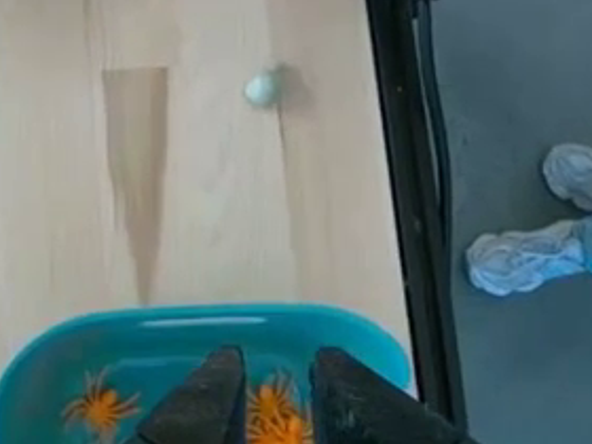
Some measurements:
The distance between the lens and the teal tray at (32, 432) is 0.248 metres.
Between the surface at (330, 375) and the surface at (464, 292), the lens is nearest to the surface at (330, 375).
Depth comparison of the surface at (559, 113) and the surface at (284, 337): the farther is the surface at (559, 113).
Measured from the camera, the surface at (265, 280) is 0.320 metres away.
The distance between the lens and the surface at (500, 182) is 1.272 metres.
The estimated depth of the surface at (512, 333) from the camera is 1.213 metres.
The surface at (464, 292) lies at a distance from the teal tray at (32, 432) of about 1.038 metres.
